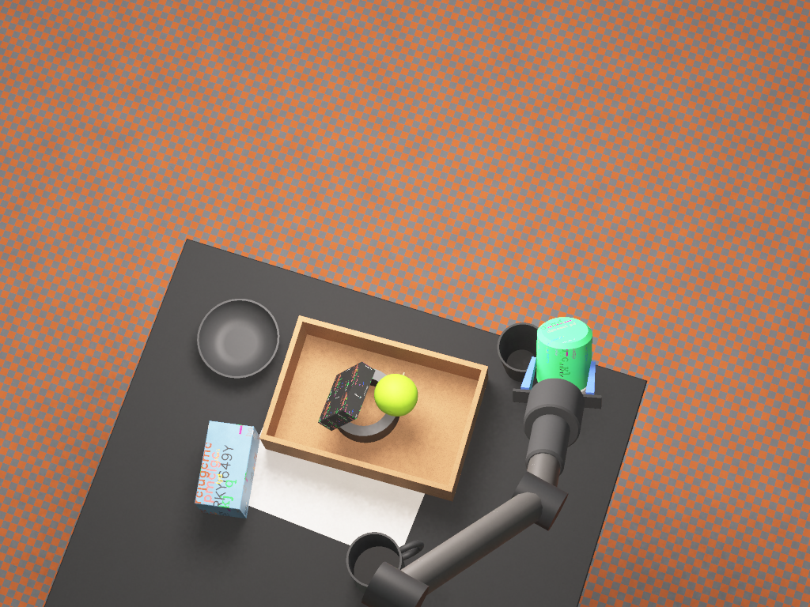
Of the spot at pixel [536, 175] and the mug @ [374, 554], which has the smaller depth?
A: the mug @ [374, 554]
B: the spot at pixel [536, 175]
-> A
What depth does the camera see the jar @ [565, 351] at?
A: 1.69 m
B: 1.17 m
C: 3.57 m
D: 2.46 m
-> D
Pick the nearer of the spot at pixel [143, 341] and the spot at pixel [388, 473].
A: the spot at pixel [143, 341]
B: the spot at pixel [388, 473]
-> B
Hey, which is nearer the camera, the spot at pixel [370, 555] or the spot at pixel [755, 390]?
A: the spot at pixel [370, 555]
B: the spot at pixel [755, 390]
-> A
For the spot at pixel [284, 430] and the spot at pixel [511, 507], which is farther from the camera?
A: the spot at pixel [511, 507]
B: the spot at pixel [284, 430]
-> B
